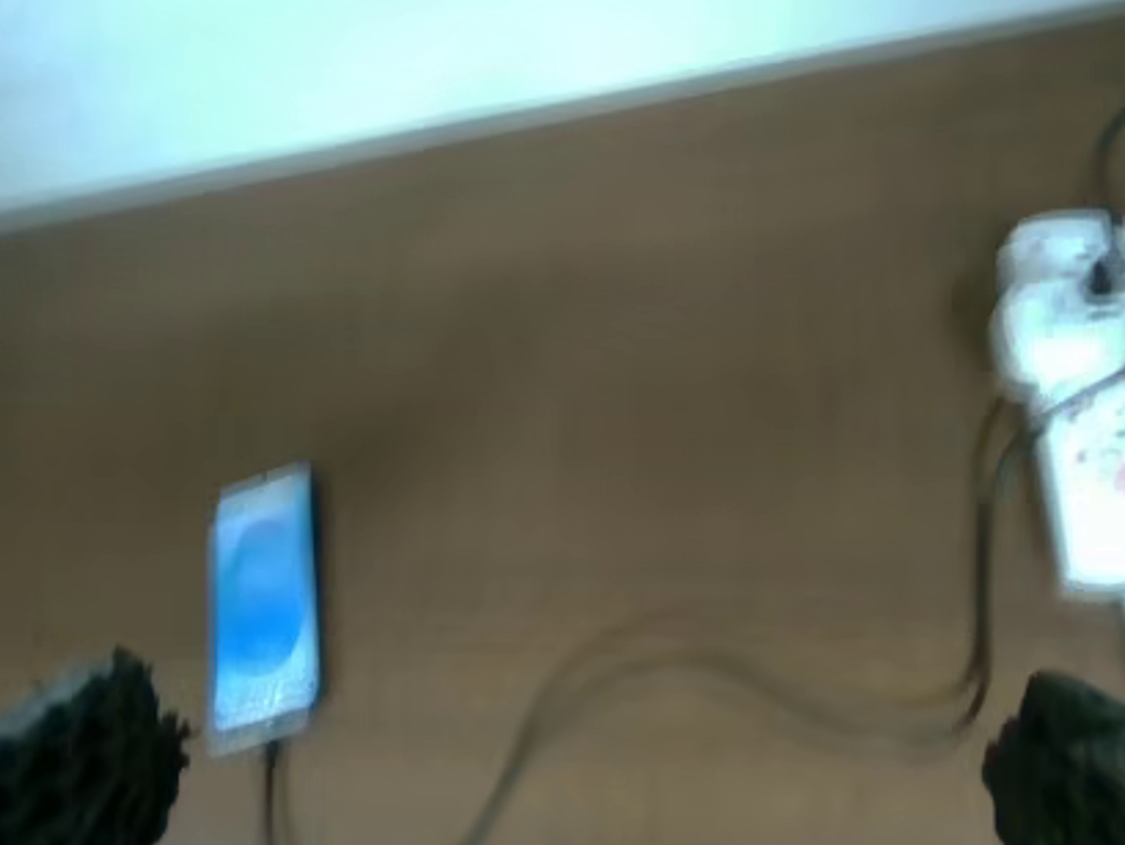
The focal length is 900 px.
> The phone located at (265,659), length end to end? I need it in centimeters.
17cm
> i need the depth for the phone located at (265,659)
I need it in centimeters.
55cm
